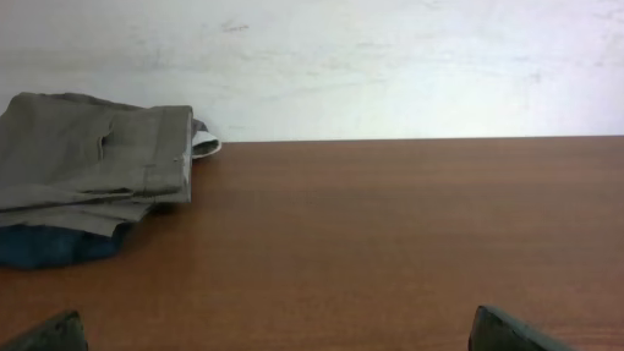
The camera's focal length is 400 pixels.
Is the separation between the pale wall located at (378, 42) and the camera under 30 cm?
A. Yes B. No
B. No
